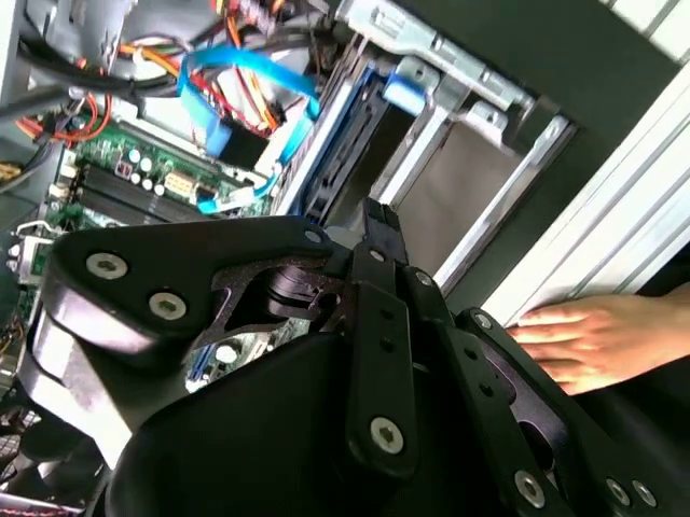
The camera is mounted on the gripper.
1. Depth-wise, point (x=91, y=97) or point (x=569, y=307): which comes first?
Point (x=91, y=97).
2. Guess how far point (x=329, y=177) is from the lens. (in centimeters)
Roughly 19 centimetres.
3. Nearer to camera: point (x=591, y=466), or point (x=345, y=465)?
Point (x=345, y=465).
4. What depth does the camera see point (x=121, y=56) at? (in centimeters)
Roughly 26 centimetres.
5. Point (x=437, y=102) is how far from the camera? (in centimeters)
Roughly 18 centimetres.
